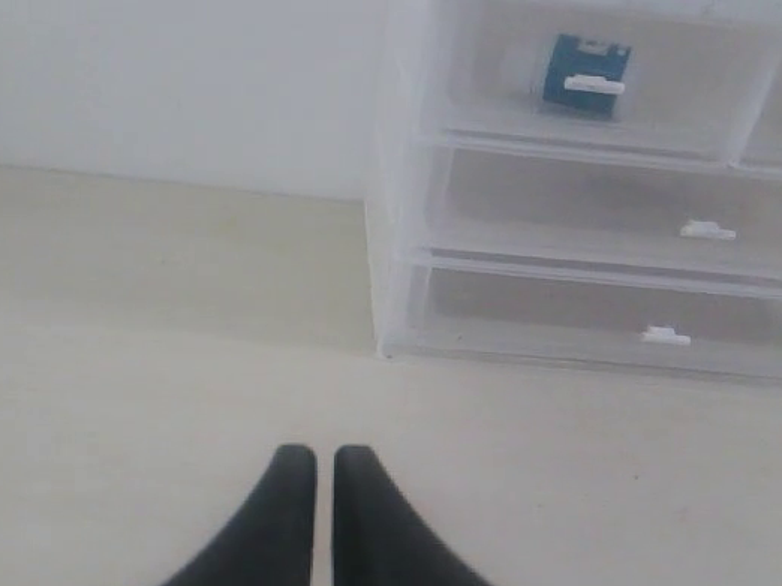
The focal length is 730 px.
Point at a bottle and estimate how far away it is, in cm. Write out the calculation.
Position in the image: (583, 66)
Edge pixels: (547, 68), (623, 85)
Span in the image = sqrt((623 - 547)**2 + (85 - 68)**2) = 78 px
Physical span ~ 4.1 cm
Distance from the camera = focal length * physical span / span in the image = 730 * 4.1 / 78 = 38.4 cm
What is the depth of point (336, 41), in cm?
60.4
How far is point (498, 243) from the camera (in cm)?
43.7
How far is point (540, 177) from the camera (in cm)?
42.5
